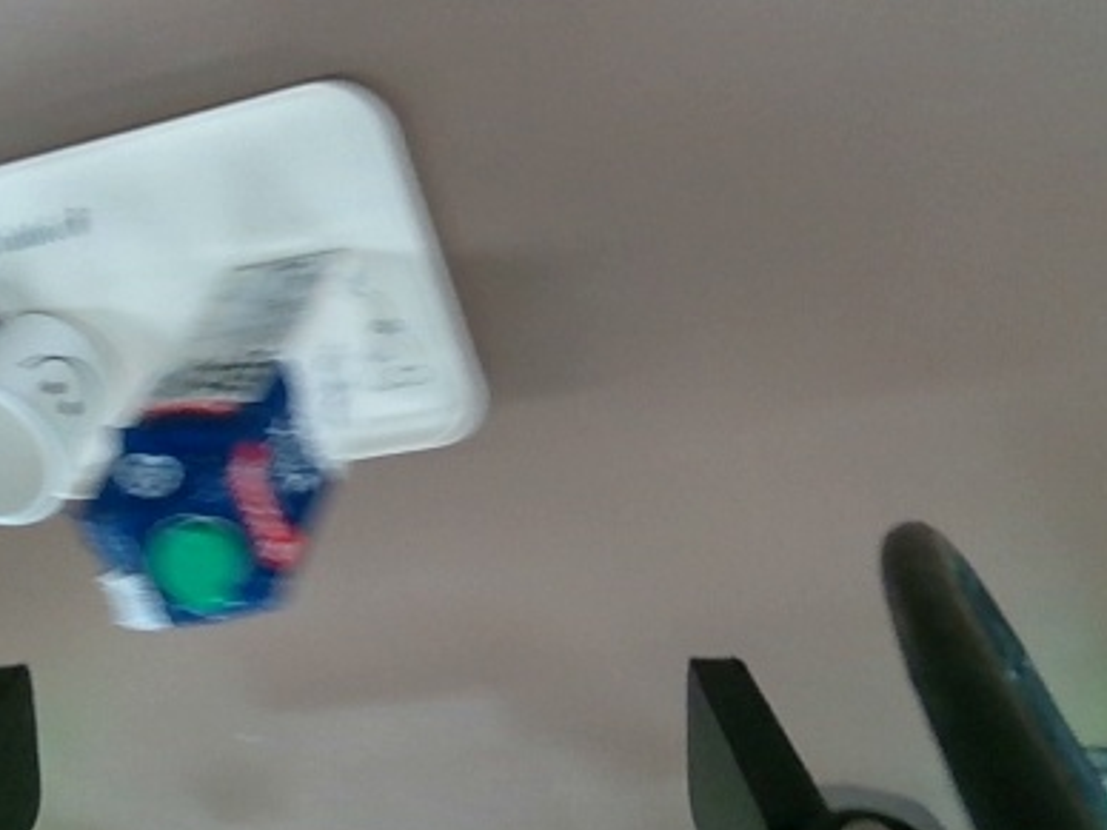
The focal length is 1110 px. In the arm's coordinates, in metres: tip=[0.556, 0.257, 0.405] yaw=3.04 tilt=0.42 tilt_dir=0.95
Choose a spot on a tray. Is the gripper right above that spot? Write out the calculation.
Tray: at (229, 201)
Going straight down, the gripper lands at: (586, 12)
Gap right in the image ≈ -0.184 m
Gap up in the image ≈ -0.106 m
Image right, in the arm's axes = (cos(yaw), sin(yaw)) = (cos(3.04), sin(3.04)) = (-0.995, 0.101)
Image up, in the arm's axes = (-sin(yaw), cos(yaw)) = (-0.101, -0.995)
Move = gap right · image right + gap up · image up = -0.184 · (-0.995, 0.101) + (-0.106) · (-0.101, -0.995) = (0.194, 0.087) m
New position = tip + move = (0.556, 0.257) + (0.194, 0.087) = (0.750, 0.344) m
Length of the move = √(0.194² + 0.087²) = 0.213 m
Lined up (within 0.02 m)? 0.213 ≥ 0.02, so no
